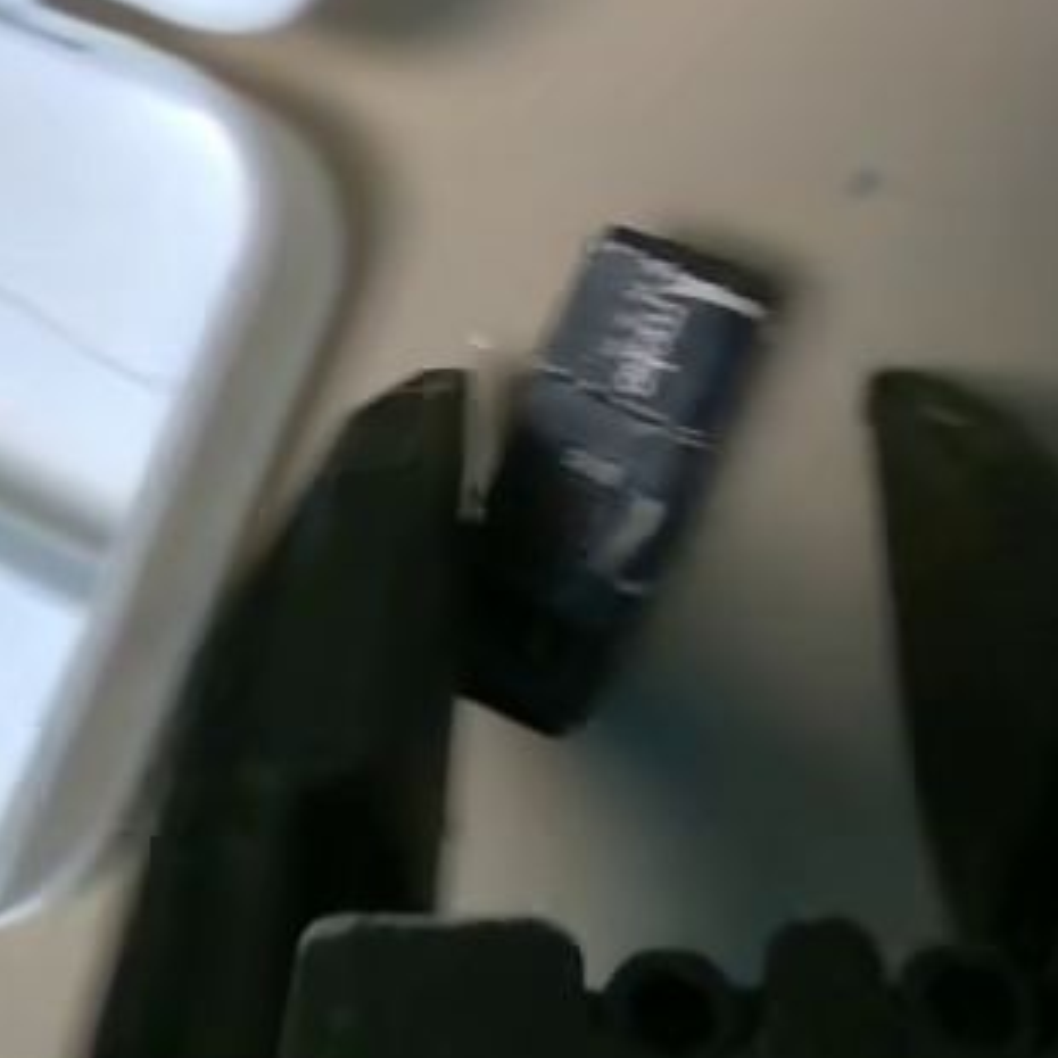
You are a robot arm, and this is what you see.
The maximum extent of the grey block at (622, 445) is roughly 43 millimeters.
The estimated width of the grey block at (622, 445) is 18 millimeters.
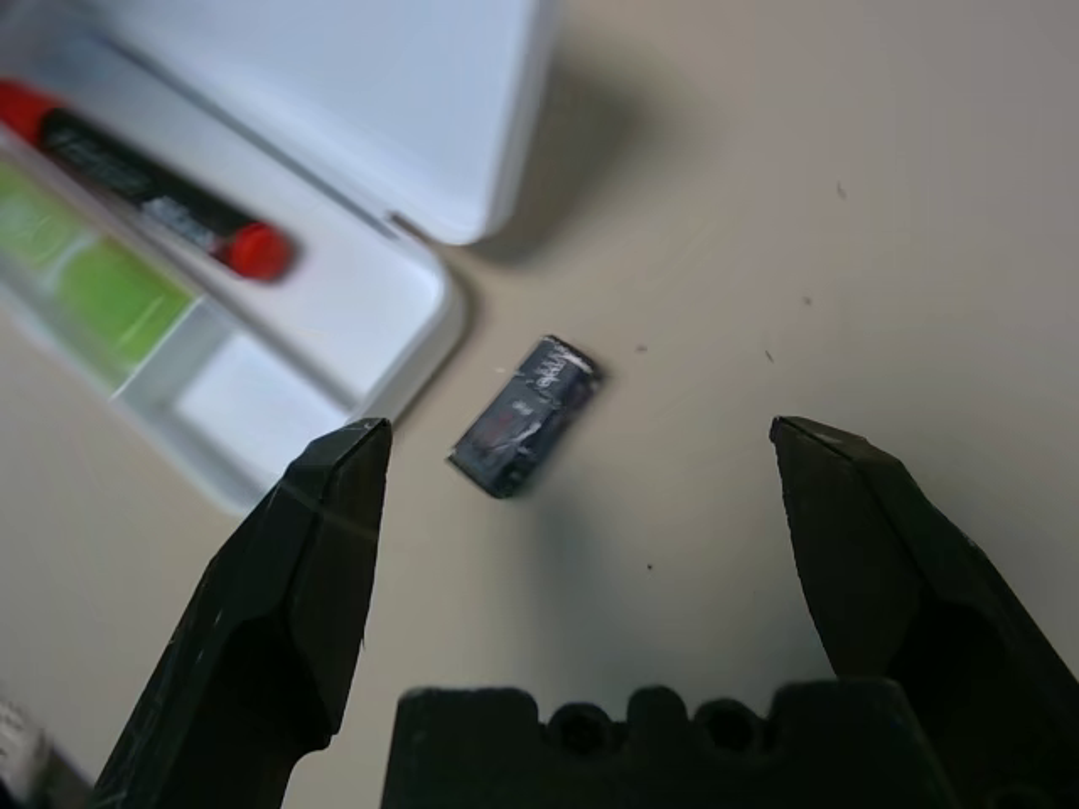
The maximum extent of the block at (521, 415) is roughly 43 millimeters.
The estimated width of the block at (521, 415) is 21 millimeters.
